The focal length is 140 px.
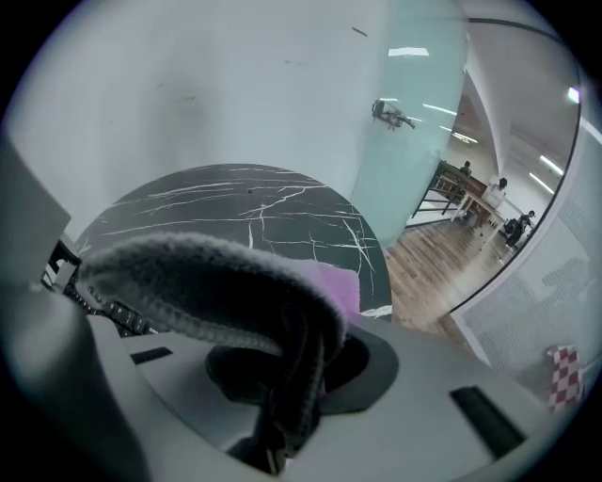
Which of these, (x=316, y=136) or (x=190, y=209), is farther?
(x=316, y=136)

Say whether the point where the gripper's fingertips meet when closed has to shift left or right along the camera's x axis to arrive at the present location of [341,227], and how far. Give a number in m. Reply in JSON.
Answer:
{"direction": "right", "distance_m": 0.081}

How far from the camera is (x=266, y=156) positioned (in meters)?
0.551

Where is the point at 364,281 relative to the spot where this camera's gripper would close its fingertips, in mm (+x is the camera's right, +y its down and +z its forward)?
(90, 4, 74)

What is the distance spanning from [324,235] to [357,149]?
68.8cm

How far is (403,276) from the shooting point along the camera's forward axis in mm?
1103

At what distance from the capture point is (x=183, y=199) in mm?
286

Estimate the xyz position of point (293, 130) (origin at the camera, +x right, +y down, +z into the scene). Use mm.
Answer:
(-45, -461, 514)

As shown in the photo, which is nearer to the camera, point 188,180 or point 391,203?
point 188,180

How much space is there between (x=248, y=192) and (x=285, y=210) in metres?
0.124

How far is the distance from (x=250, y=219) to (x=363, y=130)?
0.751 meters

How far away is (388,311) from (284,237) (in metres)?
0.180

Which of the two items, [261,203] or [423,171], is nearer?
[261,203]

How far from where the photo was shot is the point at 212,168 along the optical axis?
0.466 metres

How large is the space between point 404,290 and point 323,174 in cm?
110.2

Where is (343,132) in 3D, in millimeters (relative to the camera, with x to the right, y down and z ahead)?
(195, -519, 580)

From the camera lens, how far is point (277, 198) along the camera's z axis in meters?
0.325

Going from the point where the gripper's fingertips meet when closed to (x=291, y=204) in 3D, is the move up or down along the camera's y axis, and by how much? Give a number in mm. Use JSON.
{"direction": "up", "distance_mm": 129}

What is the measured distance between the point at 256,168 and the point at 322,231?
1.308 ft

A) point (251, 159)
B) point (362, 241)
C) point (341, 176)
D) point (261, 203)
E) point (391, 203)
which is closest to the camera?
point (362, 241)

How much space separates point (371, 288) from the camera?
0.172m

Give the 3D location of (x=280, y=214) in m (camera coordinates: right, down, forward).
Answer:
(-0.045, -0.050, 0.276)

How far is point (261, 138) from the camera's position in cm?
49.6

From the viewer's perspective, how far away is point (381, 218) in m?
0.909

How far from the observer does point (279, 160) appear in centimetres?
58.2

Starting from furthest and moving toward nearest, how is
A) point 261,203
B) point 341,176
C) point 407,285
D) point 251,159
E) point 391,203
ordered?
point 407,285
point 391,203
point 341,176
point 251,159
point 261,203

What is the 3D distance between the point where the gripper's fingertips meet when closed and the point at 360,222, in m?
0.240
